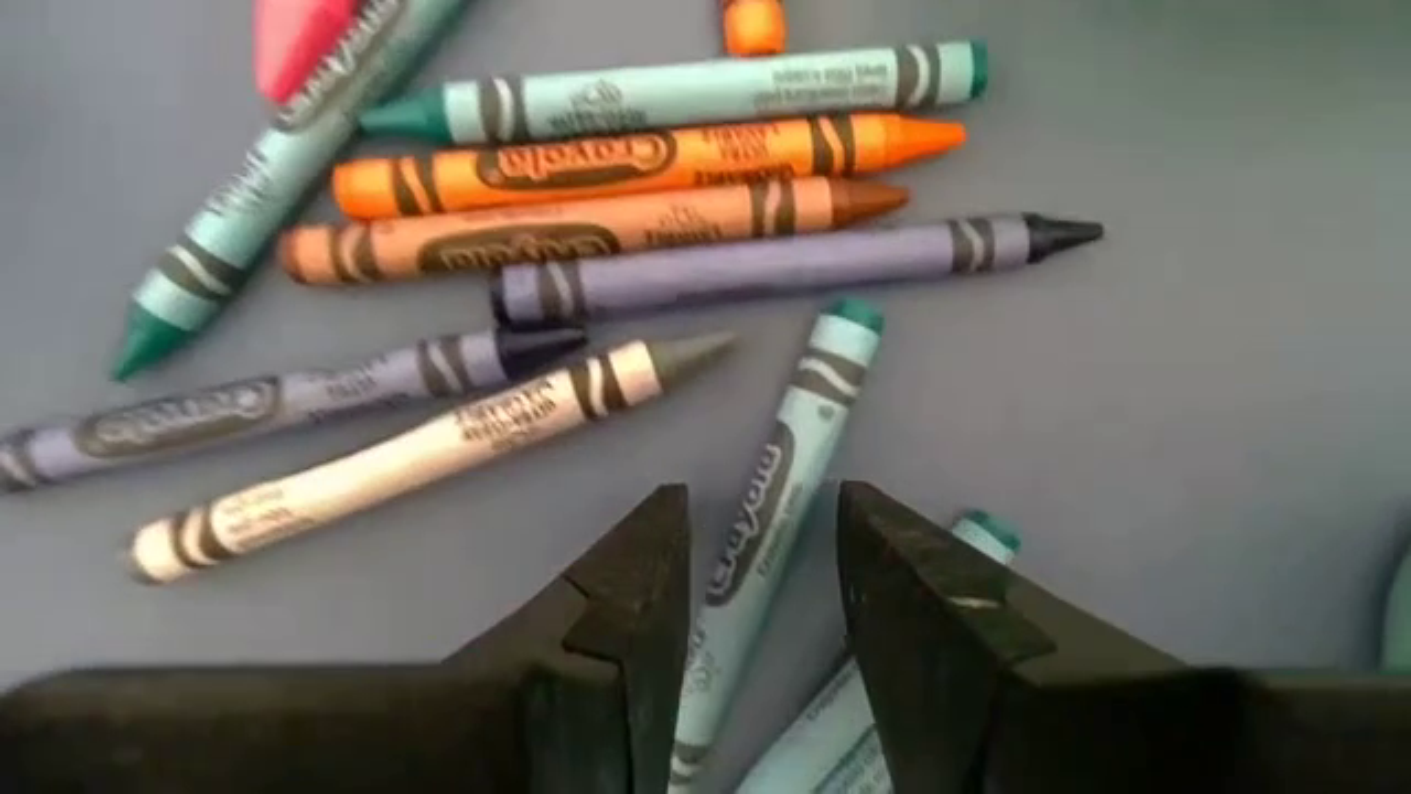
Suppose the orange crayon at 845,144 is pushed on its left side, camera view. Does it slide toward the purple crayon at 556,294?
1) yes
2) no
2

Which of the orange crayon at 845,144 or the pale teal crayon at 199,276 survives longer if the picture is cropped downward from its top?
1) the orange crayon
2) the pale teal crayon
2

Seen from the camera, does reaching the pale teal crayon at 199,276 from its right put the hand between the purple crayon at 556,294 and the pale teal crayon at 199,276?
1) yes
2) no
1

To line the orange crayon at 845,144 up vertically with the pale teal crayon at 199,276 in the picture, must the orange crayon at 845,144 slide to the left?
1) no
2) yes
2

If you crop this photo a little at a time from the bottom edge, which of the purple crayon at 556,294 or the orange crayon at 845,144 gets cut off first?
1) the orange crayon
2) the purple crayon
2

